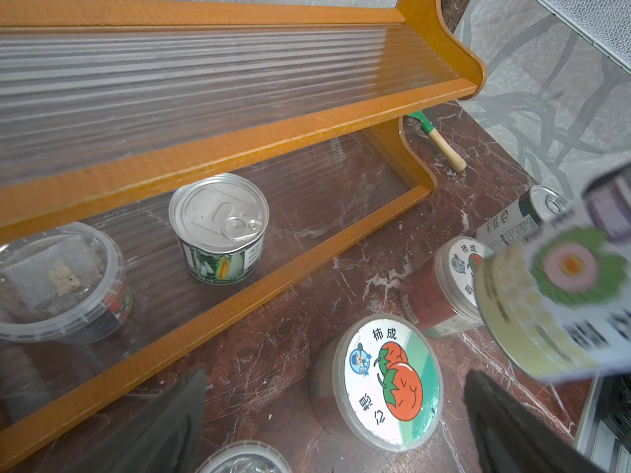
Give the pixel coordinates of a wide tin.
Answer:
(594, 286)

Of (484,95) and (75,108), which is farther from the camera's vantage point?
(484,95)

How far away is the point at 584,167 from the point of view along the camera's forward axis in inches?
21.03

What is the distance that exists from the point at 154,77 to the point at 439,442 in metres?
0.367

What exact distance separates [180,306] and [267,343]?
85 millimetres

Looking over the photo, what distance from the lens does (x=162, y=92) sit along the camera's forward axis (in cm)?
16.6

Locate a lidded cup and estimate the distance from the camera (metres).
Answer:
(42, 282), 0.168 metres

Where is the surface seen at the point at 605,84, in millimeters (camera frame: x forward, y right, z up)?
(470, 555, 274)

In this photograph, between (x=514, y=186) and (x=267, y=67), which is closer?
(x=267, y=67)

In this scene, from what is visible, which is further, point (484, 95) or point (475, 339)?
point (484, 95)

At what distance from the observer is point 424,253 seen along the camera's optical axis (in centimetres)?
36.5

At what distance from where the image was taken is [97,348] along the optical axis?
22.2 cm

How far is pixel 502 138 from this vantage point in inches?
24.99

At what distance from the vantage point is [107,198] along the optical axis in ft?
0.390

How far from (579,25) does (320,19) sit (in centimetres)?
47.7

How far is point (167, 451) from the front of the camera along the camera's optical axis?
8.3 cm

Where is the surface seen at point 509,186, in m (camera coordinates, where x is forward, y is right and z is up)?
(0.511, 0.393, 0.095)

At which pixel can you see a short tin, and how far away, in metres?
(217,225), 0.218 metres

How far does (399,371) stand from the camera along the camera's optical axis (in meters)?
0.189

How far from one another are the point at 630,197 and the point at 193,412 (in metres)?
0.180
